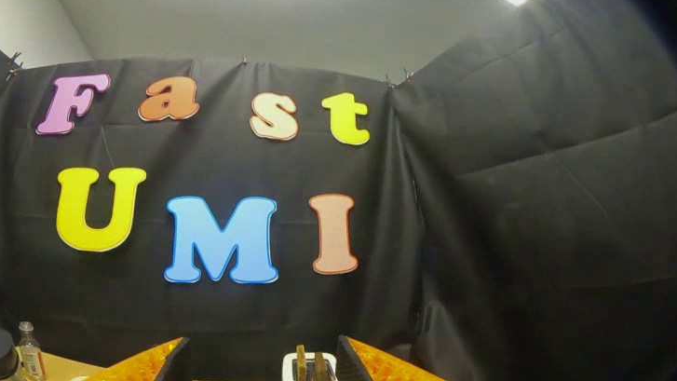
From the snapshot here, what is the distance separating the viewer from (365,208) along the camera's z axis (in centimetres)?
112.8

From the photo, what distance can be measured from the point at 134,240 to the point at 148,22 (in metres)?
2.616

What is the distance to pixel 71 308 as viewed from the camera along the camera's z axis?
57.6 cm

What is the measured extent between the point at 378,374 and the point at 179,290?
0.875 meters

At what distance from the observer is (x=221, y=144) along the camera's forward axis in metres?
0.989

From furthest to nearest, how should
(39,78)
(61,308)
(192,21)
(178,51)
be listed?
1. (178,51)
2. (192,21)
3. (39,78)
4. (61,308)

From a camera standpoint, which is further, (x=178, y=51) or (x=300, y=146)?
(x=178, y=51)

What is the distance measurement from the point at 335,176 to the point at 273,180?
24.1 centimetres

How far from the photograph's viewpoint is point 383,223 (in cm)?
111.5

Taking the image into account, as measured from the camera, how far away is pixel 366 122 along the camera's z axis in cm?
130.0

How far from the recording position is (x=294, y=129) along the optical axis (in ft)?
3.731

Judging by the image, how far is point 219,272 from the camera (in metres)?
0.838

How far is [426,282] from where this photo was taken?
1003 mm

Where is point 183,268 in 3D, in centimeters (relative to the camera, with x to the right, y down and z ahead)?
(-47.1, 27.4, 79.7)

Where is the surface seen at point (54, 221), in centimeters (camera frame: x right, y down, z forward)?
(-91.6, 9.2, 63.4)

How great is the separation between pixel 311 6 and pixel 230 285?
251.2cm

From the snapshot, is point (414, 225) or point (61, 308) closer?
point (61, 308)

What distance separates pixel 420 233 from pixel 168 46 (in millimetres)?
3014

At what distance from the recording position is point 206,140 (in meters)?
0.972

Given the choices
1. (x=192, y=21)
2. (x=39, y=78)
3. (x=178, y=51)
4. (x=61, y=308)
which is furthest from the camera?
(x=178, y=51)

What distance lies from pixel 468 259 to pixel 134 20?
128.13 inches

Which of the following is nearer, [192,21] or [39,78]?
[39,78]

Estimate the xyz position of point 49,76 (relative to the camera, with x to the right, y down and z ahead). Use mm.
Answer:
(-1236, -663, 760)
